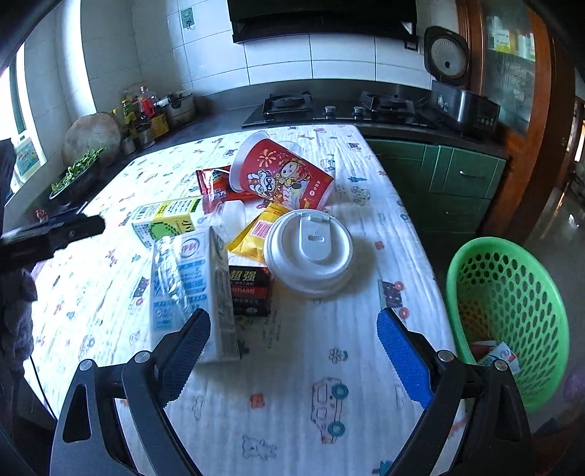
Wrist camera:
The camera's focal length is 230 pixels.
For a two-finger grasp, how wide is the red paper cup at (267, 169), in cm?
6.5 centimeters
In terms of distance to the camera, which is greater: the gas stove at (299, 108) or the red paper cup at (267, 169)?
the gas stove
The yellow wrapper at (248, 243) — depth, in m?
0.233 meters
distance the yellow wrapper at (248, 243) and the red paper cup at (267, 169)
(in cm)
9.1 centimeters
